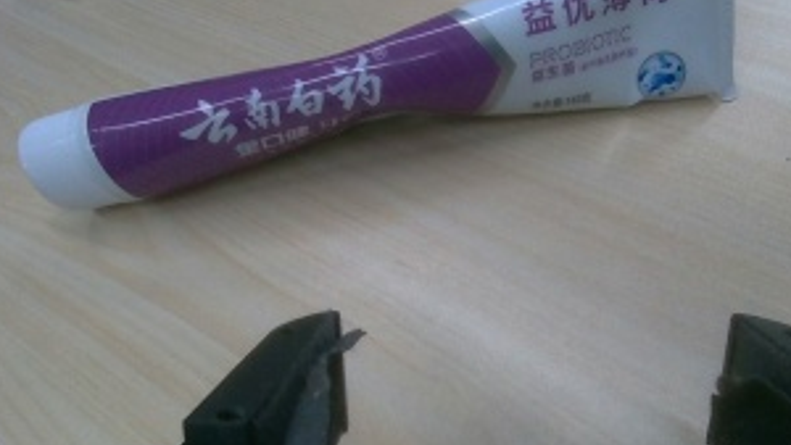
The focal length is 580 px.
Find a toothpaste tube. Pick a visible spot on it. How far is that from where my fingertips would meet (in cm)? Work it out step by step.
Where the fingertips would meet: pixel (524, 341), depth ≈ 11.2 cm
Toothpaste tube: pixel (547, 51), depth ≈ 14.4 cm
Forward = object depth - fingertip depth = 14.4 - 11.2 = 3.2 cm
Right of the fingertips ≈ 0.8 cm
Down from the fingertips ≈ -7.1 cm
Distance = √(forward² + right² + down²) = √(3.2² + 0.8² + (-7.1)²) = 7.8 cm
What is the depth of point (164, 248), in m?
0.168
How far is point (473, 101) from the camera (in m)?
0.152
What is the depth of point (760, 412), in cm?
8.2
